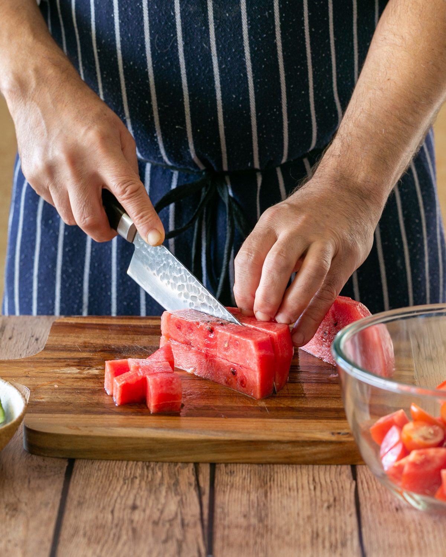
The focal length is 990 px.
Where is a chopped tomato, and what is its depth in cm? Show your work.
Location: (387, 424)
Edge pixels: (372, 436), (404, 412)
Span in the image = √((404 − 372)² + (436 − 412)²) = 40 px
Actual span ≈ 2.9 cm
Depth = focal length × actual span / span in the image = 990 × 2.9 / 40 = 71.8 cm
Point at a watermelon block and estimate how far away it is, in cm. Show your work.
Location: (220, 338)
Edge pixels: (161, 317), (274, 357)
Span in the image = √((274 − 161)² + (357 − 317)²) = 120 px
Actual span ≈ 10.4 cm
Depth = focal length × actual span / span in the image = 990 × 10.4 / 120 = 85.8 cm
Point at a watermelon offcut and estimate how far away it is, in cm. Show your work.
Location: (360, 344)
Edge pixels: (322, 320), (393, 361)
Span in the image = √((393 − 322)² + (361 − 320)²) = 82 px
Actual span ≈ 6.6 cm
Depth = focal length × actual span / span in the image = 990 × 6.6 / 82 = 79.7 cm
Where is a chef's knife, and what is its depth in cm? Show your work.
Location: (162, 269)
Edge pixels: (102, 190), (238, 324)
Span in the image = √((238 − 102)² + (324 − 190)²) = 191 px
Actual span ≈ 17.7 cm
Depth = focal length × actual span / span in the image = 990 × 17.7 / 191 = 91.7 cm
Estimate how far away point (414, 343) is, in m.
0.813
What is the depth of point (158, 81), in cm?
97.9
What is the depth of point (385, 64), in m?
0.908
